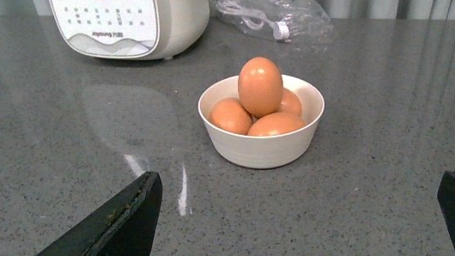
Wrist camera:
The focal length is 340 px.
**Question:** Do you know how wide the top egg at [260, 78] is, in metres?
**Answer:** roughly 0.040 metres

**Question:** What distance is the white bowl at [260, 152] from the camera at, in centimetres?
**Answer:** roughly 28.8 centimetres

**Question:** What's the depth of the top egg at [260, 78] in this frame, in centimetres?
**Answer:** roughly 30.2 centimetres

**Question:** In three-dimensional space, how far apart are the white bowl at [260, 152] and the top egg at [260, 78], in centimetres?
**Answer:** roughly 6.5 centimetres

